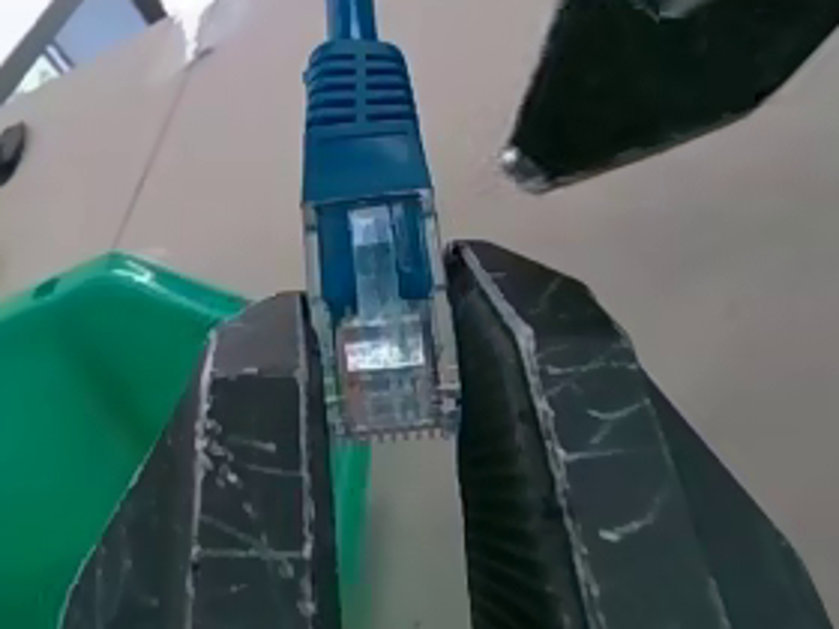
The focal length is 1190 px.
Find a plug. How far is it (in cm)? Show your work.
Position in the image: (379, 307)
Endpoints: (308, 248), (435, 229)
Apparent size = sqrt((435 - 308)^2 + (248 - 229)^2) = 128 px
Physical size ≈ 1.0 cm
Distance = focal length * physical size / apparent size = 1190 * 1.0 / 128 = 9.3 cm
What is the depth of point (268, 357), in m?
0.082
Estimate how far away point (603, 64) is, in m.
0.129
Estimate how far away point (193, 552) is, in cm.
6.3
